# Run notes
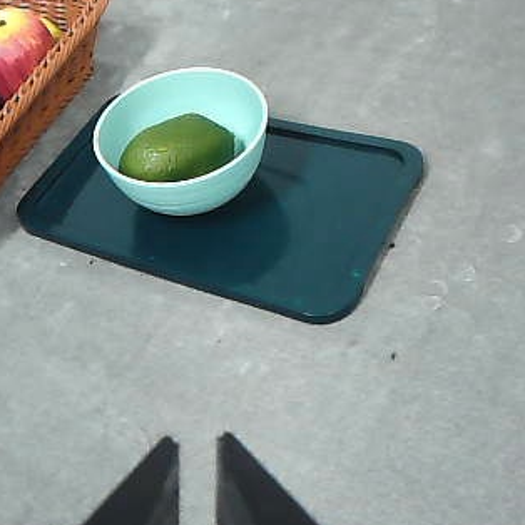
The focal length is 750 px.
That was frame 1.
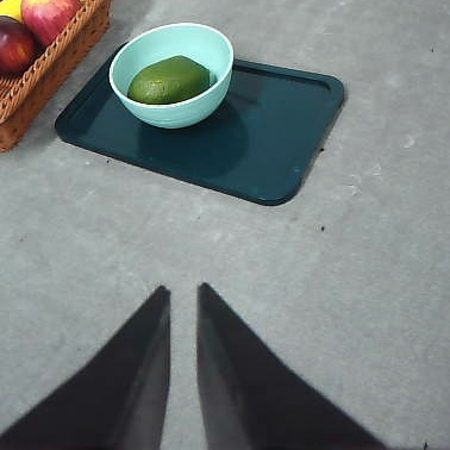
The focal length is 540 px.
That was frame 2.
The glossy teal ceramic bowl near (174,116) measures 117 mm across.
